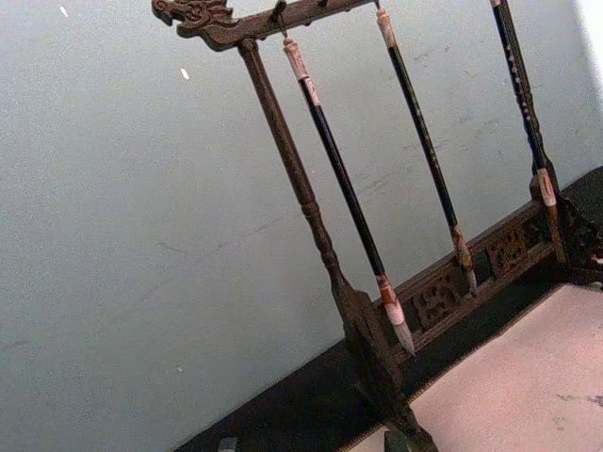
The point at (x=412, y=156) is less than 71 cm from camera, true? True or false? True
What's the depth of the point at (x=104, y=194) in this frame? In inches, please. 14.1 in
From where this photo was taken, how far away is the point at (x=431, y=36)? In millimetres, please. 452 mm
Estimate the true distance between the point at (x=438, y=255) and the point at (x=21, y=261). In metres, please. 0.477 m
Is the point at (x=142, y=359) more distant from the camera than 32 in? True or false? False
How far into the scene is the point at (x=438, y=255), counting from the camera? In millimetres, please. 506 mm
